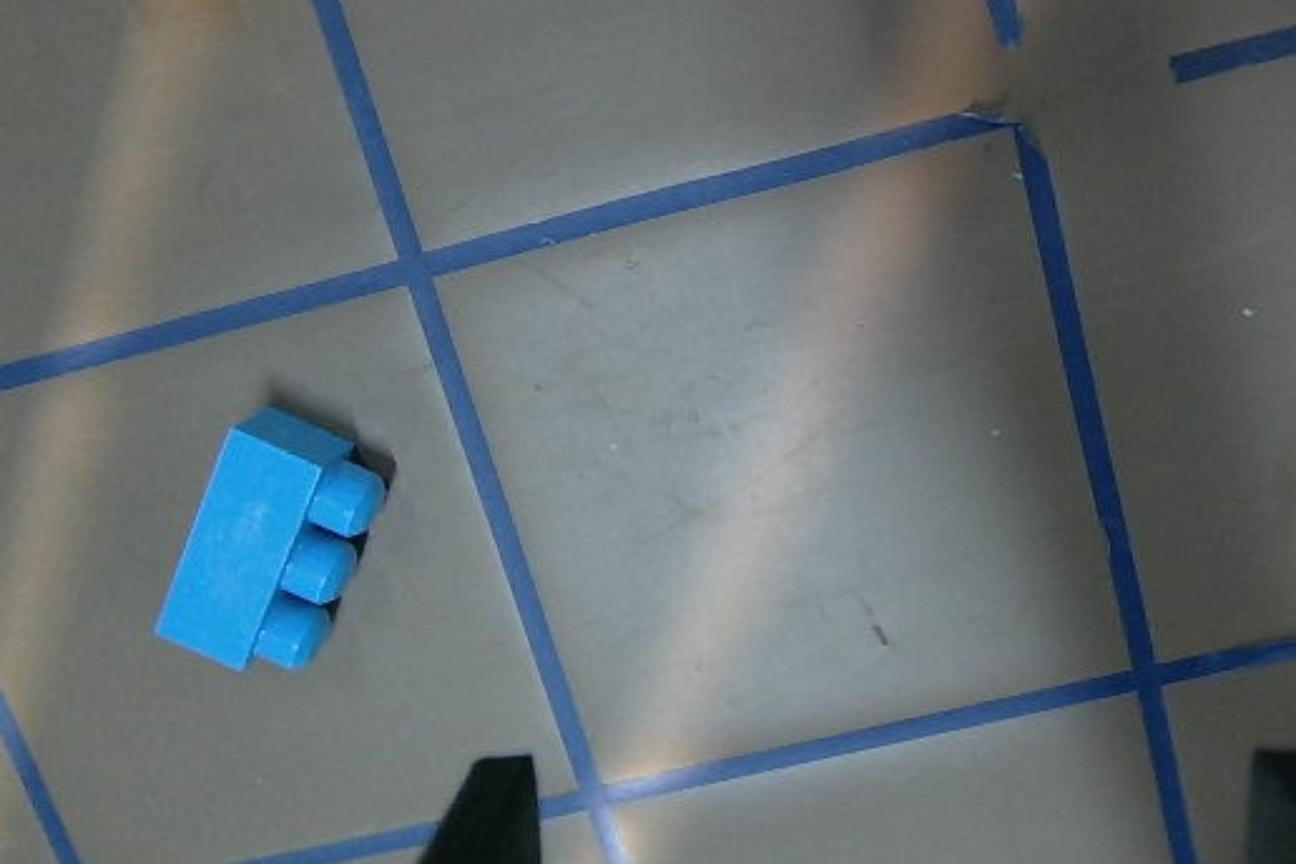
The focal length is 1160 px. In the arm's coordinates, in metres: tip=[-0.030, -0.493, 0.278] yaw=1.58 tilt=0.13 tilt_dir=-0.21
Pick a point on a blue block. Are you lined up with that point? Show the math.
Blue block: at (270, 556)
Going straight down, the gripper lands at: (864, 326)
Offset right in the picture: about -0.224 m
Offset up in the picture: about -0.083 m
Picture right, in the arm's axes = (cos(yaw), sin(yaw)) = (cos(1.58), sin(1.58)) = (-0.009, 1.000)
Picture up, in the arm's axes = (-sin(yaw), cos(yaw)) = (-1.000, -0.009)
Move = offset right * picture right + offset up * picture up = -0.224 * (-0.009, 1.000) + (-0.083) * (-1.000, -0.009) = (0.085, -0.223) m
New position = tip + move = (-0.030, -0.493) + (0.085, -0.223) = (0.055, -0.716) m
Distance to move = sqrt(0.085^2 + (-0.223)^2) = 0.239 m
Lined up (within 0.02 m)? 0.239 >= 0.02, so no
